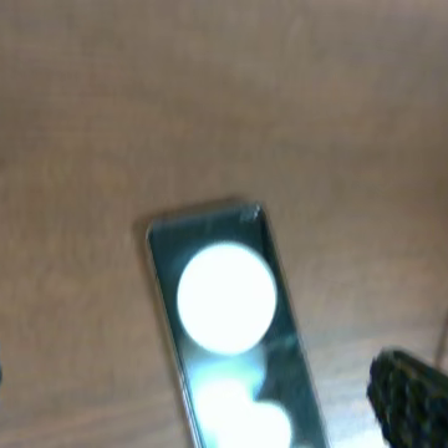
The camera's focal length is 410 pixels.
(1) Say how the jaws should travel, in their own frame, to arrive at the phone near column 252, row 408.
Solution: right 0.031 metres; down 0.105 metres; forward 0.074 metres
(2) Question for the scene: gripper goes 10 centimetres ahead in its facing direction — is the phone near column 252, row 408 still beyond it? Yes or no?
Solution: no
